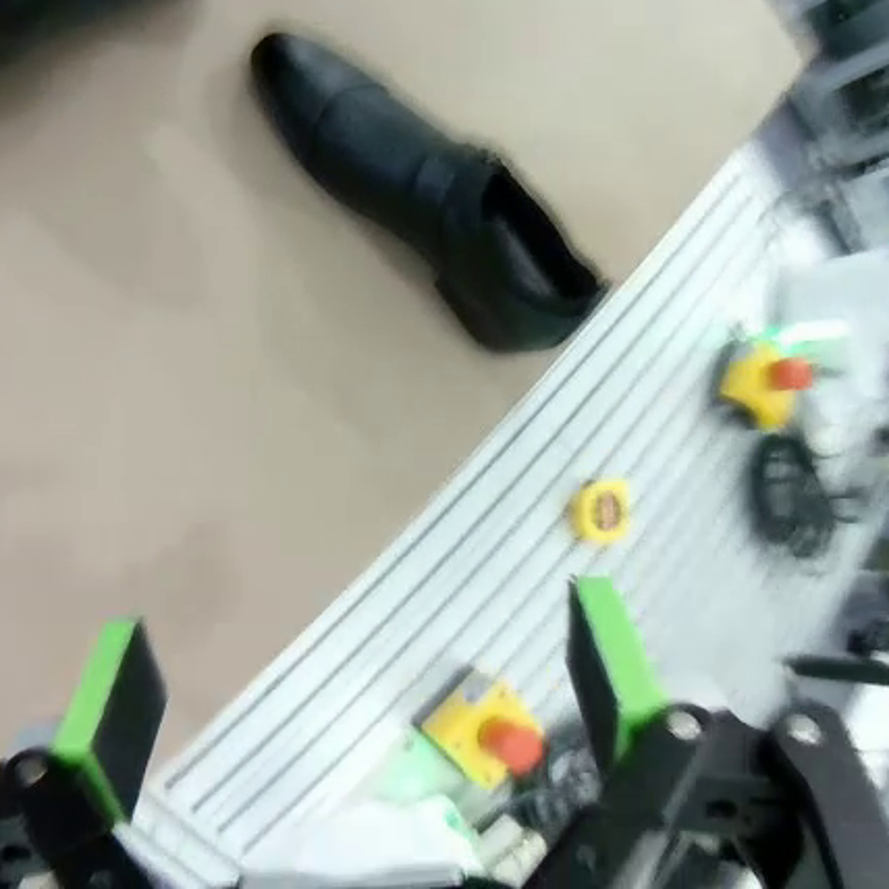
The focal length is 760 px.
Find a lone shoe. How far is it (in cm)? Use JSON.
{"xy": [420, 190], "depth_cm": 42.6}
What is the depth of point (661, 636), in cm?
73.5
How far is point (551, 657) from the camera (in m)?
0.674
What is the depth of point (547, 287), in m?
0.456
